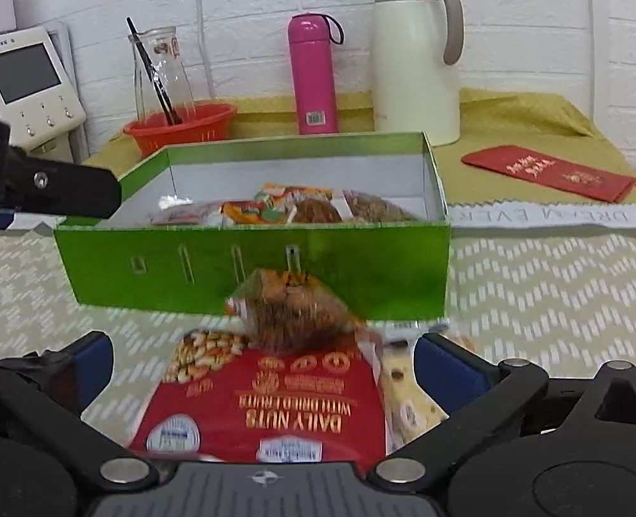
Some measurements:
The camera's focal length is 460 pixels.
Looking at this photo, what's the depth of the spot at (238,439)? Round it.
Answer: About 21 centimeters.
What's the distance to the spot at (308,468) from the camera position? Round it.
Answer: 6 centimeters, roughly.
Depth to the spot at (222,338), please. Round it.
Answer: I'd say 28 centimeters.
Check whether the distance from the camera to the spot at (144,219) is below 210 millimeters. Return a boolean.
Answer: False
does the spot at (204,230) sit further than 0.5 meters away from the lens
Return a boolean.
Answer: False
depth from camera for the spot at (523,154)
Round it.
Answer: The depth is 55 centimeters.
